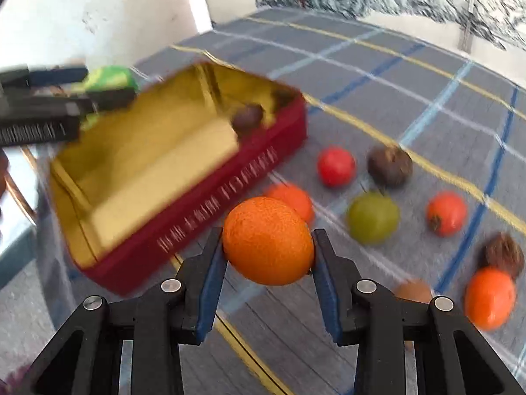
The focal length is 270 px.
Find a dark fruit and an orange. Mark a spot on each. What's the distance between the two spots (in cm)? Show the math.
Dark fruit: at (390, 165), depth: about 20.1 cm
Orange: at (267, 242), depth: about 9.8 cm
Offset across the image: about 10.4 cm
Depth offset = 20.1 - 9.8 = 10.3 cm
Total distance = sqrt(offset across the image^2 + depth offset^2) = sqrt(10.4^2 + 10.3^2) = 14.6 cm
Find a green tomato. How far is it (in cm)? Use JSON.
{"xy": [373, 212], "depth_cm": 16.5}
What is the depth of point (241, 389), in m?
0.119
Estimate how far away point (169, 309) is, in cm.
6.8
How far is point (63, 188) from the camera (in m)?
0.233
